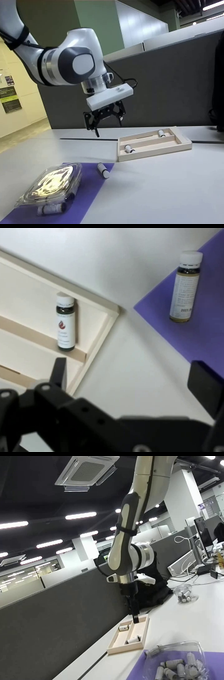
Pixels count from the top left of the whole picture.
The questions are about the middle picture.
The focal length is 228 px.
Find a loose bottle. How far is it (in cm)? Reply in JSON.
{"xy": [184, 292], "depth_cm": 26.2}
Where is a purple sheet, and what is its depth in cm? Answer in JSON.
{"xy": [222, 358], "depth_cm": 31.8}
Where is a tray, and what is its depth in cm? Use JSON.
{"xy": [4, 293], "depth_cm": 29.7}
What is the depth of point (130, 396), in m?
0.372
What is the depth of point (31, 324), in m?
0.317
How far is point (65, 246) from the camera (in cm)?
26.2
